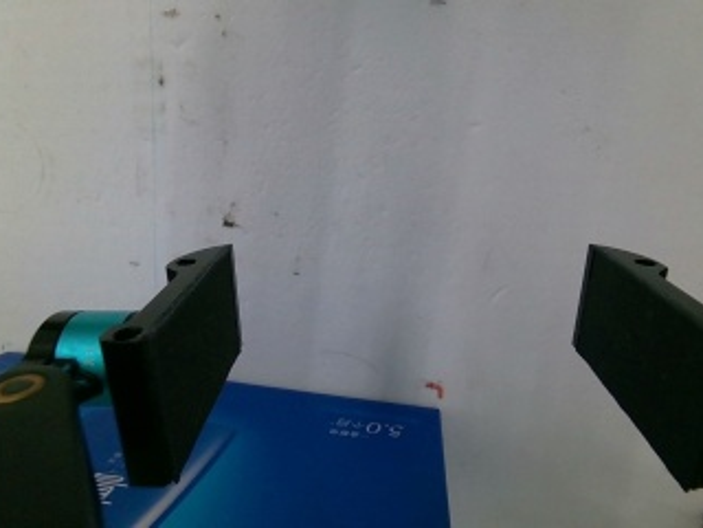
**What's the range from the camera to point <552, 416> in centimeters? Roughly is fine. Reply in plain English.**
From where the picture was taken, point <552, 416> is about 24 cm away.

**What's the range from the camera to point <425, 36> in centimeters? Roughly is fine. Reply in plain English.**
From where the picture was taken, point <425, 36> is about 22 cm away.

**What's the range from the camera to point <62, 190> in centimeters? Roughly is fine. Reply in plain English.**
From where the picture was taken, point <62, 190> is about 25 cm away.

**What's the range from the camera to point <620, 287> in centimeters? Roughly is fine. Reply in plain English.**
From where the picture was taken, point <620, 287> is about 9 cm away.

**What's the range from the camera to point <231, 190> in centimeters? Roughly is fine. Reply in plain English.**
From where the picture was taken, point <231, 190> is about 24 cm away.

**What's the range from the camera to point <673, 69> in centimeters? Roughly is fine. Reply in plain English.**
From where the picture was taken, point <673, 69> is about 21 cm away.

**In this picture, how far from the camera is point <258, 458> in centimeters? Roughly is fine. Reply in plain English.**
Point <258, 458> has a depth from the camera of 19 cm.

